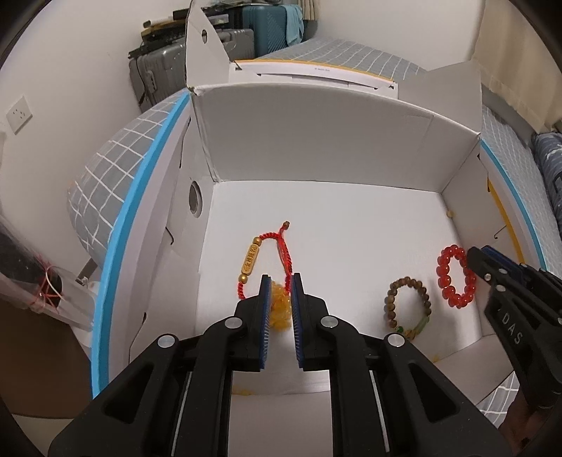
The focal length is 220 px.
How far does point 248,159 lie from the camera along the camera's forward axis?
8.64 inches

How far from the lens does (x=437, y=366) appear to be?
14.3cm

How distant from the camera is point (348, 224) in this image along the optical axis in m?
0.223

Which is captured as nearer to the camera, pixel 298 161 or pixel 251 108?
pixel 251 108

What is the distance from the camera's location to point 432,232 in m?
0.224

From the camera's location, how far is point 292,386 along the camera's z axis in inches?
5.71

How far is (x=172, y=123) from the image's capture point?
4.75 inches

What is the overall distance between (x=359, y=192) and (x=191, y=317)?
225mm

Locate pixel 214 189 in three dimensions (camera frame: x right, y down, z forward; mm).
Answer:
(-74, -48, 238)

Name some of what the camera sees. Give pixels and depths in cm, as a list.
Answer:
- white box (316,147): 20.7 cm

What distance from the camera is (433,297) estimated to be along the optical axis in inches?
7.15

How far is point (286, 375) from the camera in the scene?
15.0cm

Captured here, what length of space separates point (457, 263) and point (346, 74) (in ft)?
1.241

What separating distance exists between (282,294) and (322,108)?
16.5cm

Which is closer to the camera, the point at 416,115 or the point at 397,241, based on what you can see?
the point at 416,115

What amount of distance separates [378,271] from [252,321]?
0.159 meters

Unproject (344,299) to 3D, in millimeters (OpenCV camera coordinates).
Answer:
(59, 62, 183)

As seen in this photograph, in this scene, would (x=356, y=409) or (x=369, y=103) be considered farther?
(x=369, y=103)
